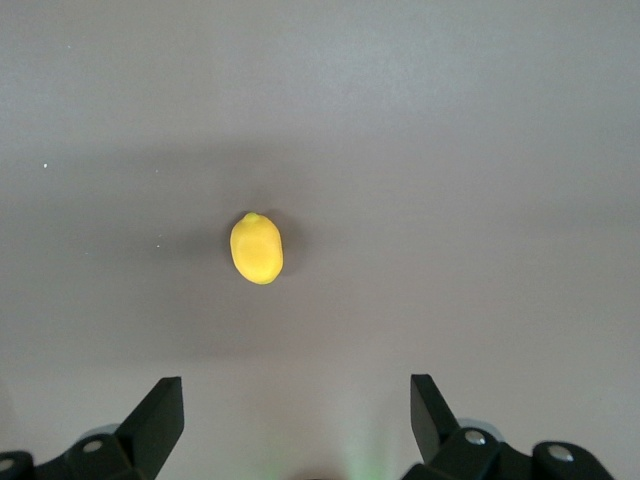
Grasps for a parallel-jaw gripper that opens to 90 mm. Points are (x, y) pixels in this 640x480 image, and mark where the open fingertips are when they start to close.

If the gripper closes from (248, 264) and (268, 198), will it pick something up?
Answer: No

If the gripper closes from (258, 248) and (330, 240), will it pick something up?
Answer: No

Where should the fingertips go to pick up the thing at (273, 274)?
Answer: [[225, 247], [290, 244]]

